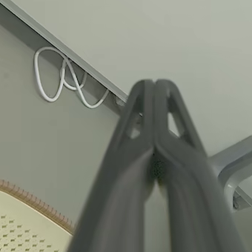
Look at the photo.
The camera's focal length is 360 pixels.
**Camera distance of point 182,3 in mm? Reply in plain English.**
Relative to the camera, point 182,3 sits at a depth of 685mm.

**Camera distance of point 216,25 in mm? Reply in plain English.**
Relative to the camera, point 216,25 sits at a depth of 707mm.

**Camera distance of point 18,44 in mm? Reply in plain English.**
Relative to the camera, point 18,44 sits at a depth of 817mm.

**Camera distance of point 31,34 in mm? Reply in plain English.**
Relative to the camera, point 31,34 sits at a depth of 861mm.

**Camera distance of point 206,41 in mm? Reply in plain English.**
Relative to the camera, point 206,41 sits at a depth of 738mm.

